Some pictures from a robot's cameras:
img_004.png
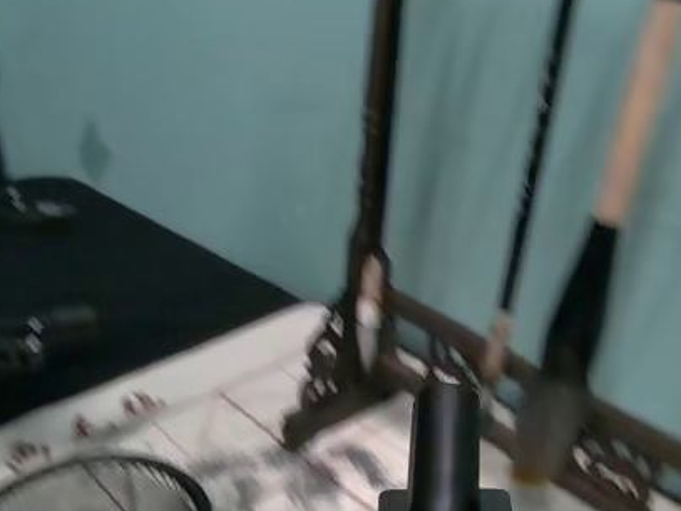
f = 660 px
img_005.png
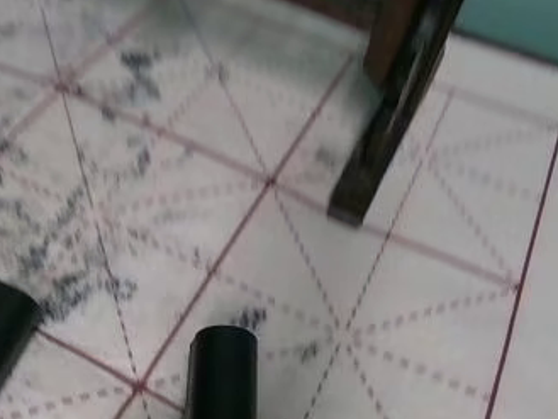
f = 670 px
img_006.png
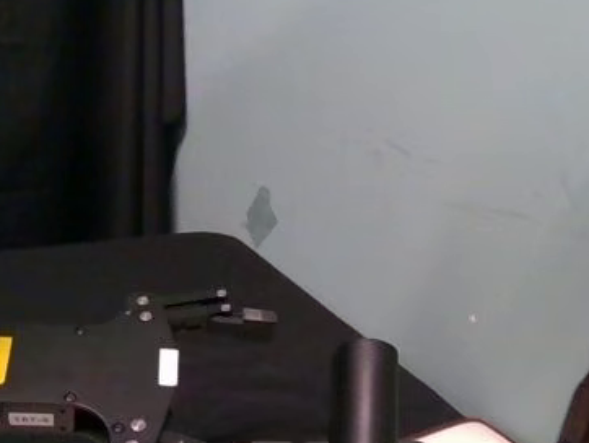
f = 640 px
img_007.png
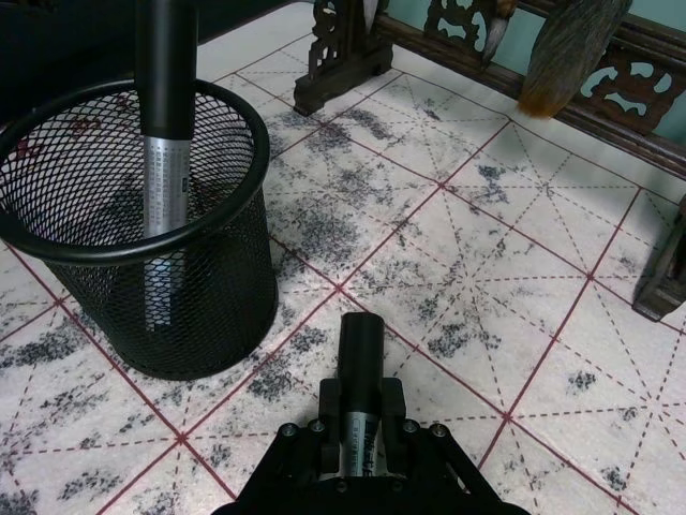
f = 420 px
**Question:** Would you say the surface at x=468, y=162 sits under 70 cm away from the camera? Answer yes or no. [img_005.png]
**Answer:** yes

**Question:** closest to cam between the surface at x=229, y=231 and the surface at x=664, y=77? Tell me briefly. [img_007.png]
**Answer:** Looks like the surface at x=229, y=231.

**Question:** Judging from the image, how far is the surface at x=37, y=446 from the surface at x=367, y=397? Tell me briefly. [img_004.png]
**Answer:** Estimated: 21 cm.

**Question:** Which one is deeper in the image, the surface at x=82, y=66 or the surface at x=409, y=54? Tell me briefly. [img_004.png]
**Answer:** That would be the surface at x=82, y=66.

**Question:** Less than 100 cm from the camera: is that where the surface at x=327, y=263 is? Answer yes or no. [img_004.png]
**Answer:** yes

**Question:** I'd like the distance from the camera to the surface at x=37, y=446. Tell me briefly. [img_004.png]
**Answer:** Around 41 cm.

